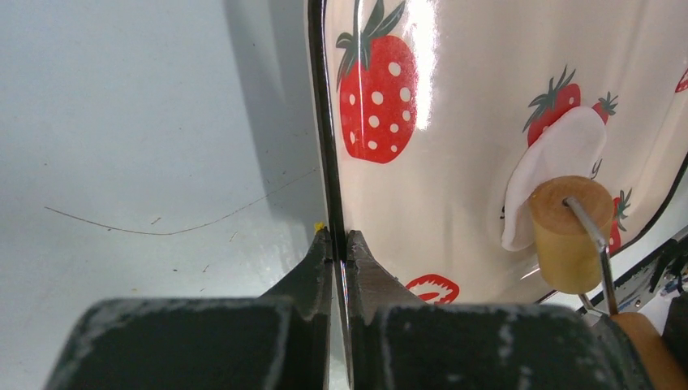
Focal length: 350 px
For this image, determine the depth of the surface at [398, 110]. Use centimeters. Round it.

around 15 cm

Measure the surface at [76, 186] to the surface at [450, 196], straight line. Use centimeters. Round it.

around 16 cm

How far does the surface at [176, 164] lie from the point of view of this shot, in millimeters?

around 113 mm

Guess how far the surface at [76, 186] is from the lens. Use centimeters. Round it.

around 10 cm

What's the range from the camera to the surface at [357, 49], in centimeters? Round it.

around 13 cm

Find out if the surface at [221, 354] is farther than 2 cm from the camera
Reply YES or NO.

YES

